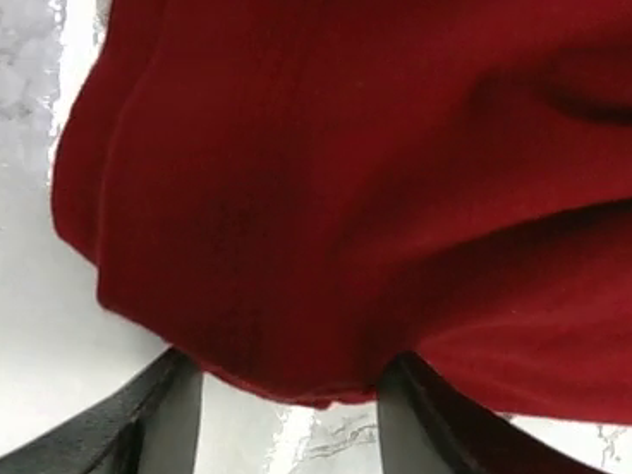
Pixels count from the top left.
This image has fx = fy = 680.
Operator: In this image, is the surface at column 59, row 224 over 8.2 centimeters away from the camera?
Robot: yes
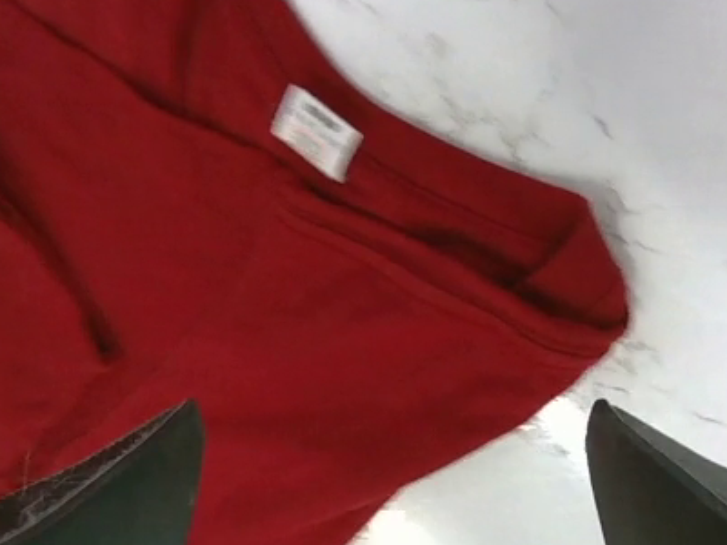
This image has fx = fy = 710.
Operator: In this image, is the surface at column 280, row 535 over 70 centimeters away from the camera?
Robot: no
